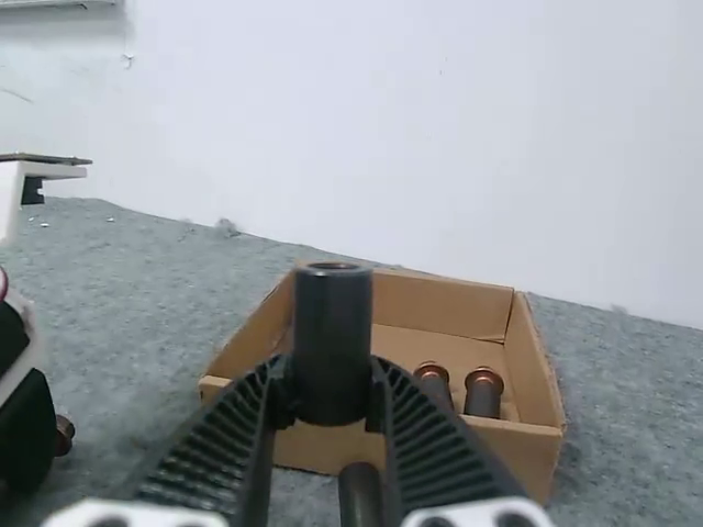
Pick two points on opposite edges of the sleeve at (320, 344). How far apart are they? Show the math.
True size: about 1.8 cm
Endpoints: (292, 344), (370, 344)
Apparent size = 370 - 292 = 78 px
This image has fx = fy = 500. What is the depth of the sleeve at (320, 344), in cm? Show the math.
Distance = focal length * true size / apparent size = 500 * 1.8 / 78 = 11.5 cm
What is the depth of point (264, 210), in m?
0.54
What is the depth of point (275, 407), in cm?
10.8
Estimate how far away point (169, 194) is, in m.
0.58
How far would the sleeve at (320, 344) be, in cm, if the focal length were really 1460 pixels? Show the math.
Distance = focal length * true size / apparent size = 1460 * 1.8 / 78 = 33.7 cm
